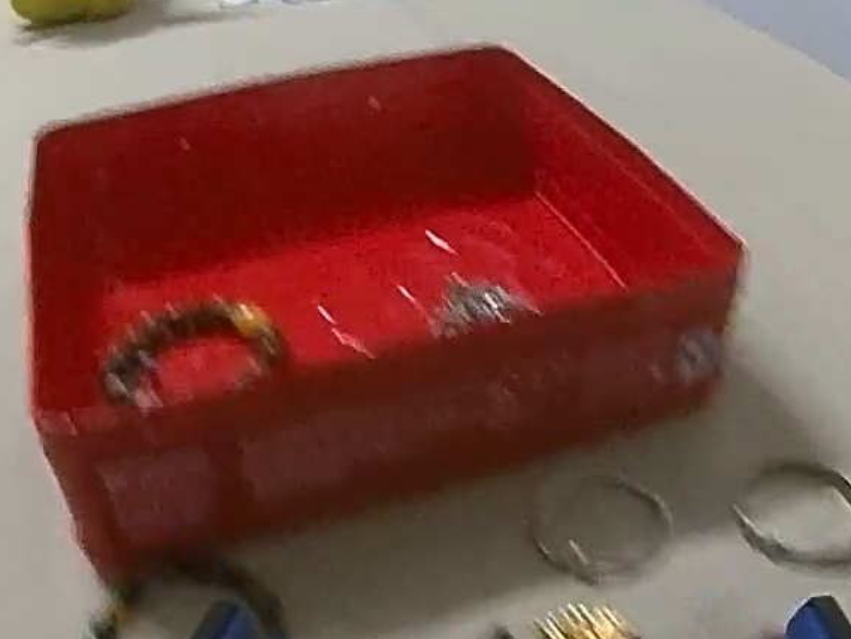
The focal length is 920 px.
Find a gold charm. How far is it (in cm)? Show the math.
Location: (591, 638)
Edge pixels: (542, 638), (641, 638)
Size in pixels = 641 - 542 = 99 px
Real size ≈ 3.0 cm
Distance = focal length × real size / size in pixels = 920 × 3.0 / 99 = 27.9 cm
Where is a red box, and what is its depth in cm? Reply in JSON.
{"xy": [326, 200], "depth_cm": 46.3}
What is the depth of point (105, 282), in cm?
40.2
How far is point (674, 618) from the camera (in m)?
0.277
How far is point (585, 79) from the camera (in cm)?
62.2
